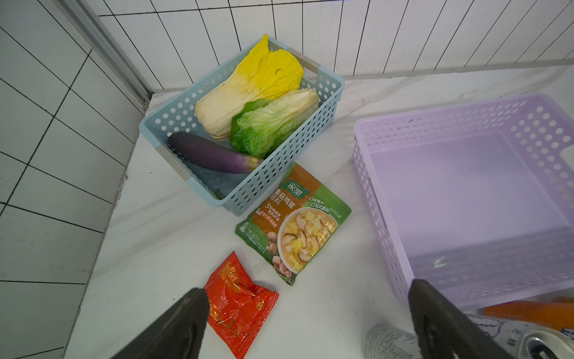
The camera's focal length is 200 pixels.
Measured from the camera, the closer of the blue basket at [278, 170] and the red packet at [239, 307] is the red packet.
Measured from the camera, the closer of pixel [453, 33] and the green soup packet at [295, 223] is the green soup packet at [295, 223].
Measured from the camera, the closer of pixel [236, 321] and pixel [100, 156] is pixel [236, 321].
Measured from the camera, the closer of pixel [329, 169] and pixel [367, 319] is pixel [367, 319].
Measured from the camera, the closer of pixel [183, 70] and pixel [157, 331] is pixel [157, 331].
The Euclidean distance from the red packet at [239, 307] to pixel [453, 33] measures 25.3 inches.
